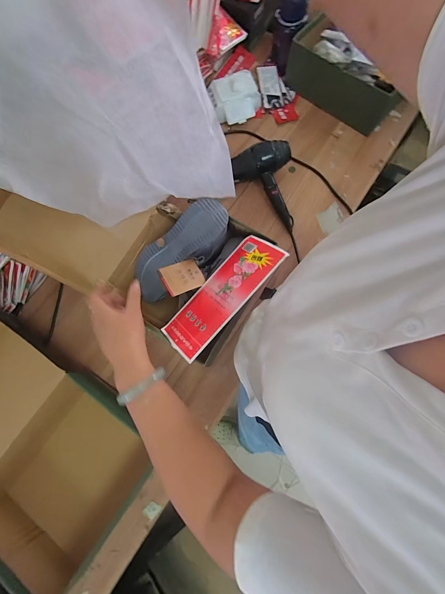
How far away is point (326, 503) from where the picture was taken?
8.07 inches

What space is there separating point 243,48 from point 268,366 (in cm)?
99.8

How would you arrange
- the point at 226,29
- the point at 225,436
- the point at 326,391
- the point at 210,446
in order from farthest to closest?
1. the point at 225,436
2. the point at 226,29
3. the point at 210,446
4. the point at 326,391

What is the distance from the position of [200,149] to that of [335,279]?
0.31m

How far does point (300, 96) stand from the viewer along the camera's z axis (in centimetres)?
87.8

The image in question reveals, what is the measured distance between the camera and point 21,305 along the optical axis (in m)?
0.72

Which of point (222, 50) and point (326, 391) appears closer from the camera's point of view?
point (326, 391)

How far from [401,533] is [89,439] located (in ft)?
2.37

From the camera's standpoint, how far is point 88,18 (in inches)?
8.79

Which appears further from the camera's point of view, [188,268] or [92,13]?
[188,268]

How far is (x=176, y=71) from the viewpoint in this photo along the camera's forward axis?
279 mm

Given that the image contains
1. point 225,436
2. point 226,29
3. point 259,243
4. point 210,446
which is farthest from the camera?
point 225,436

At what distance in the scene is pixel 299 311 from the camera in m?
0.28

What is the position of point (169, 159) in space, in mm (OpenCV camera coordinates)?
(-87, -227, 457)

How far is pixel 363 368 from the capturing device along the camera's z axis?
20.2 cm

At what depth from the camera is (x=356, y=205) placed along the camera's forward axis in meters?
0.77

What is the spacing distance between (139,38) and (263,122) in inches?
28.26

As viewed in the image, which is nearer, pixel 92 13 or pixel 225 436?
pixel 92 13

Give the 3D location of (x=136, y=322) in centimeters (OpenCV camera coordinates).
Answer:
(-12.1, 3.6, 38.7)

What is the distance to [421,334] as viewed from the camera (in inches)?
6.82

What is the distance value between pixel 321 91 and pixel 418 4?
33.32 inches

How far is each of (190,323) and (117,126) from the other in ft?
1.19

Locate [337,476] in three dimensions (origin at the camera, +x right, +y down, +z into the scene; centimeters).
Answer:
(8.2, 12.7, 19.6)
